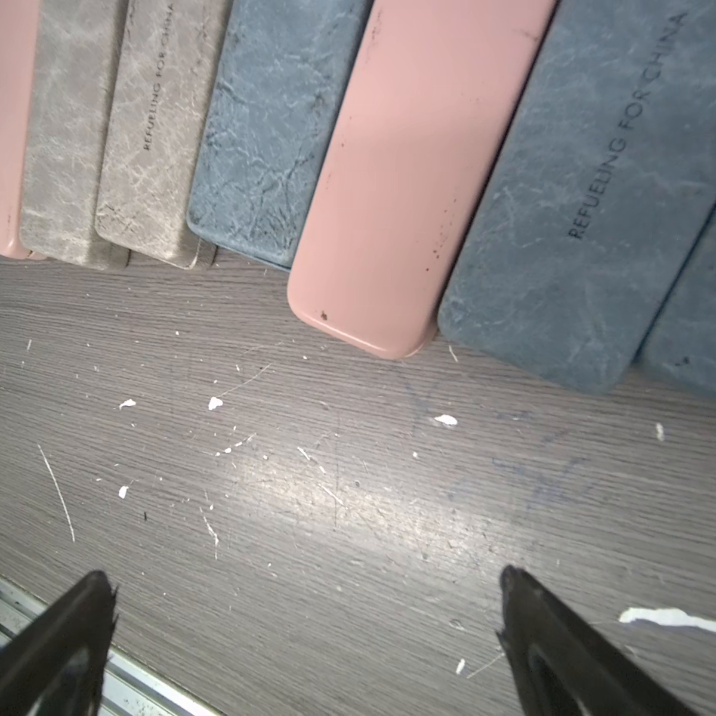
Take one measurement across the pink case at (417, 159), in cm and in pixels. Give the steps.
Actual span ~ 6.8 cm
Endpoints: (334, 129), (485, 185)
Span in the image = sqrt((485 - 334)**2 + (185 - 129)**2) = 161 px
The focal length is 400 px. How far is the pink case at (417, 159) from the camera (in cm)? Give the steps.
Depth = focal length * actual span / span in the image = 400 * 6.8 / 161 = 16.9 cm
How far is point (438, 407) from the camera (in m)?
0.195
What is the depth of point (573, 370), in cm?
14.0
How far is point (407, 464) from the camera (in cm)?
20.4
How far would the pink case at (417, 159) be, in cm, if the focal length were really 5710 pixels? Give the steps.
Depth = focal length * actual span / span in the image = 5710 * 6.8 / 161 = 241.2 cm
